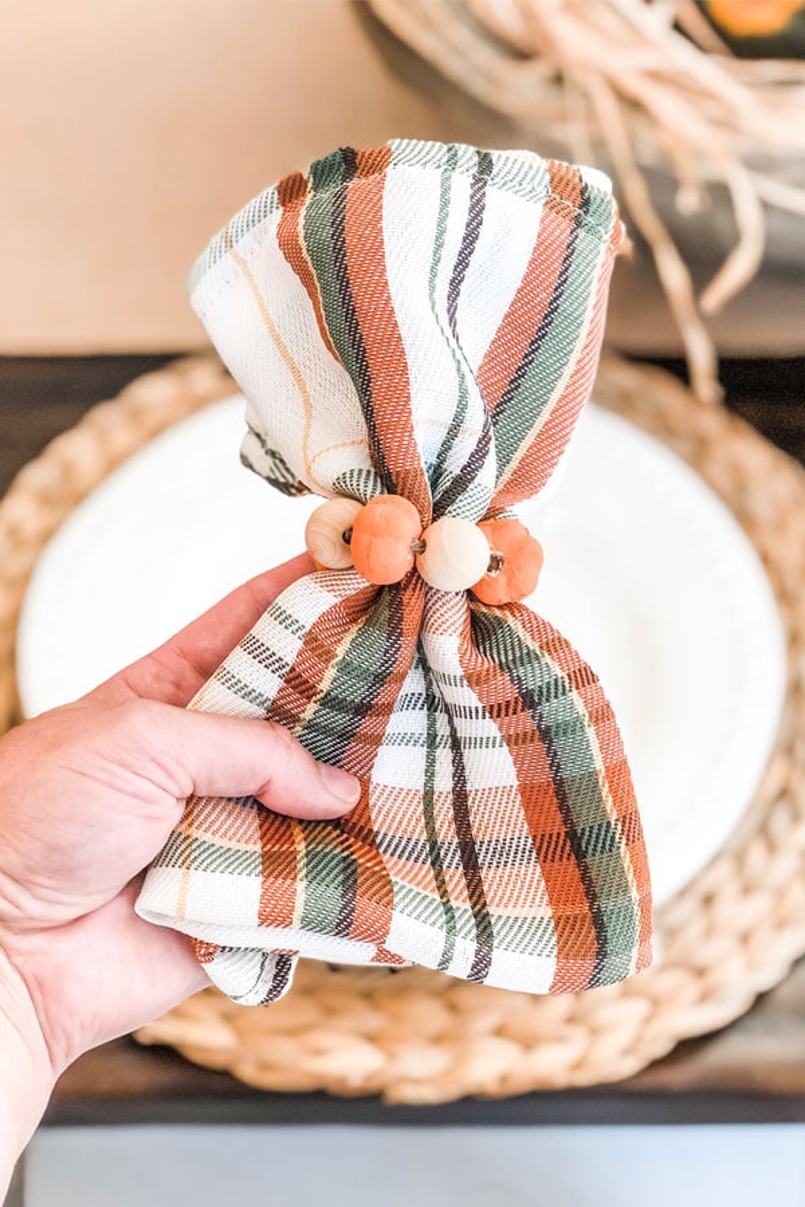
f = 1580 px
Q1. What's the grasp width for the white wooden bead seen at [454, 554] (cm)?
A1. 1.9 cm.

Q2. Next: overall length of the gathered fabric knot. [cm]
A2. 22.1 cm.

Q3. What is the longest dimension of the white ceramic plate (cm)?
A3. 28.6 cm.

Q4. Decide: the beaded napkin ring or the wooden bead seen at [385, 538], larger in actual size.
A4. The beaded napkin ring.

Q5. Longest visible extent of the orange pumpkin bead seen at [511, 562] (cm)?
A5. 2.2 cm.

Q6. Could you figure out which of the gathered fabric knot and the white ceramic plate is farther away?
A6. The white ceramic plate.

